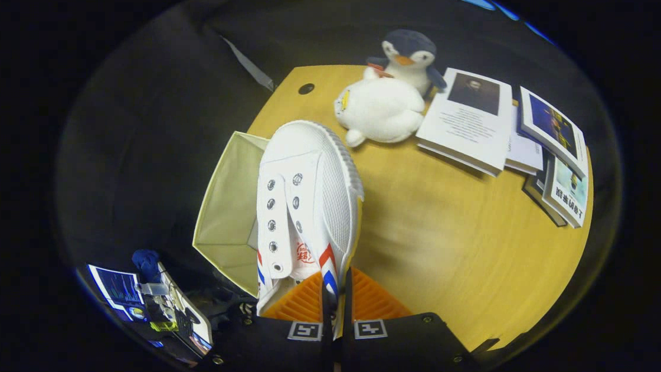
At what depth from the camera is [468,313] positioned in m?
0.215

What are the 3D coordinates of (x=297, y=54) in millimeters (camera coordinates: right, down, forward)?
(-124, -555, 546)

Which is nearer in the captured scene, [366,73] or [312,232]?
[312,232]

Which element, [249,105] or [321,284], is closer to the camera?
[321,284]

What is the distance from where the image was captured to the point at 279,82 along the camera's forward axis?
28.11 inches

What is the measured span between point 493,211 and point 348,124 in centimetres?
35.7

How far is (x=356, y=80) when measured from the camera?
508 millimetres

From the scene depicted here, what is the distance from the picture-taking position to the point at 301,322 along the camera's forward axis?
0.208ft

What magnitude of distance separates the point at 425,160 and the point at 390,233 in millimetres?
184

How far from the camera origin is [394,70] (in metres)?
0.317

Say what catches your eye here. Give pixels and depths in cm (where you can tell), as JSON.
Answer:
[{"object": "penguin plush", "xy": [408, 54]}, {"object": "white plush toy", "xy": [379, 110], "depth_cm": 32.2}, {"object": "white canvas shoe", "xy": [308, 198], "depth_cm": 12.5}, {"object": "open pale fabric storage box", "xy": [228, 210], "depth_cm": 35.4}, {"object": "yellow wooden table", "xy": [455, 245], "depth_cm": 28.5}]

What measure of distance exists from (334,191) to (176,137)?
2.218ft

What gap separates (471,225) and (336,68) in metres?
0.673

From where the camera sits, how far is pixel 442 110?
11.83 inches

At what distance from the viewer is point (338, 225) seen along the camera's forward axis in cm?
12.1

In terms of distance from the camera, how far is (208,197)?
30.9 cm

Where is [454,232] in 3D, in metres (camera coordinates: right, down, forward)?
(0.228, 0.097, 0.294)
